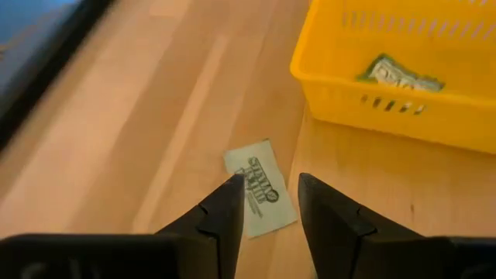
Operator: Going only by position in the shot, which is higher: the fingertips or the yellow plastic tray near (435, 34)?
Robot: In the shot, the yellow plastic tray near (435, 34) appears higher than the fingertips.
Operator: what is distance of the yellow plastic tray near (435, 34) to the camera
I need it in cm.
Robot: Close to 18.2 cm.
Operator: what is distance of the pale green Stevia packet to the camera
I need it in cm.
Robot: Close to 17.1 cm.
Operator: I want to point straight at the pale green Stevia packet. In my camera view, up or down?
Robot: Up from the camera's view.
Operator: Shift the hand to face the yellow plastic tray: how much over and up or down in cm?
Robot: Move the gripper 12.5 cm right and 6.7 cm up.
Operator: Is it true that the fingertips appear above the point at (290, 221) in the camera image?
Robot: Yes.
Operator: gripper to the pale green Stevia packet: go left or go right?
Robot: For the pale green Stevia packet, it's right.
